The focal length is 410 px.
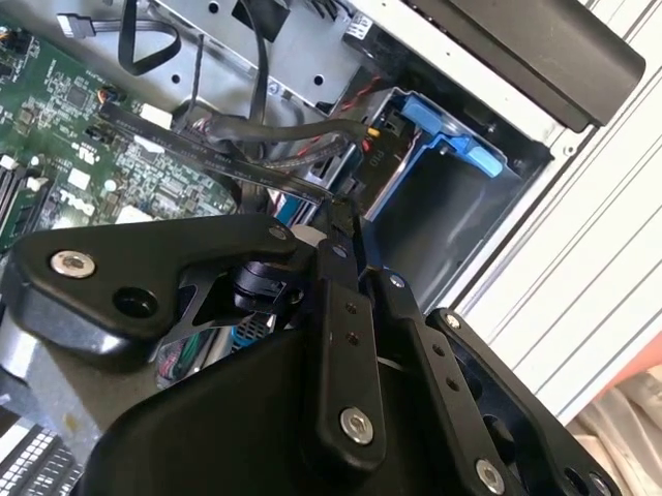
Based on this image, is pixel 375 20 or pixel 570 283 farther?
pixel 570 283

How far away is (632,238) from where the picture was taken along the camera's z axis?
358 mm

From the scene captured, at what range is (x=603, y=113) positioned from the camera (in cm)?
15.1

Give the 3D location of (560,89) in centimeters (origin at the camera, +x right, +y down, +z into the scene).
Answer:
(8.4, -5.8, 14.8)

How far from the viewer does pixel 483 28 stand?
141 millimetres

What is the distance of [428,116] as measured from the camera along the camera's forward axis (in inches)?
6.30

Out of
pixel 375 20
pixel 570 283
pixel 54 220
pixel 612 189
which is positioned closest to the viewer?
pixel 375 20

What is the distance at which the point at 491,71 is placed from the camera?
14.8 centimetres

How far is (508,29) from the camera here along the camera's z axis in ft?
0.465

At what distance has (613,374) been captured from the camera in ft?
1.339

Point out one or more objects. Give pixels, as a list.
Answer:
- black cable (239,155)

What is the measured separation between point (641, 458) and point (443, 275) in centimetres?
60.8

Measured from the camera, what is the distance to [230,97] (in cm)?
29.6

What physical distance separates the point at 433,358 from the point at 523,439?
26mm

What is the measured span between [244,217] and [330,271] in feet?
0.089

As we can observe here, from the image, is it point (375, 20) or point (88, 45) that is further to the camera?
point (88, 45)

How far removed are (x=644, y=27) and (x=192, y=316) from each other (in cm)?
38.3

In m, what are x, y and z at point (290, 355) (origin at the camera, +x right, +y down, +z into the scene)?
(-0.008, 0.022, 0.081)
